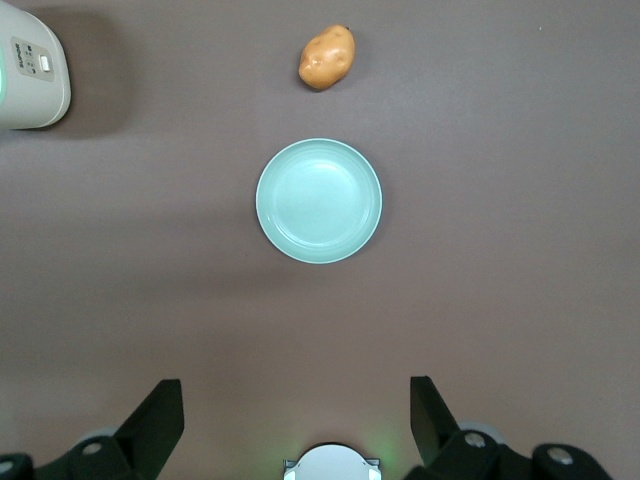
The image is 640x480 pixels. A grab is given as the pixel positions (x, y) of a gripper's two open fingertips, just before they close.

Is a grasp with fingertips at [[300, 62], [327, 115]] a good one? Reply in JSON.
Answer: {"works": false, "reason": "slips"}

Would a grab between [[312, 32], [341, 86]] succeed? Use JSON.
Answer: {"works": true}

